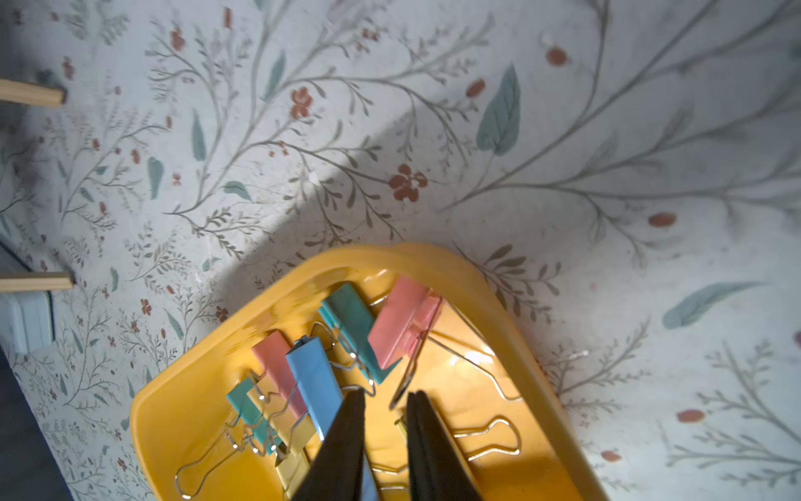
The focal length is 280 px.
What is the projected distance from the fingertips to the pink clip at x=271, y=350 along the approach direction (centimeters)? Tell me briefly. Still 7.2 cm.
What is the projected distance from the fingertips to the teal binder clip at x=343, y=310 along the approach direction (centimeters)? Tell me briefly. Still 5.8 cm.
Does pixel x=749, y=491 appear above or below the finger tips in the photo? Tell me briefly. In the photo, pixel x=749, y=491 is below the finger tips.
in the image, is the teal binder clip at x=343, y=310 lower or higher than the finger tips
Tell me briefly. The teal binder clip at x=343, y=310 is higher in the image.
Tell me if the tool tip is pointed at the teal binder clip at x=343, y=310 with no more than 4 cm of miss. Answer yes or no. yes
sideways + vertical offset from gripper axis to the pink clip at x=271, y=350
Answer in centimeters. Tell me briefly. Go 7.7 cm left and 5.1 cm down.
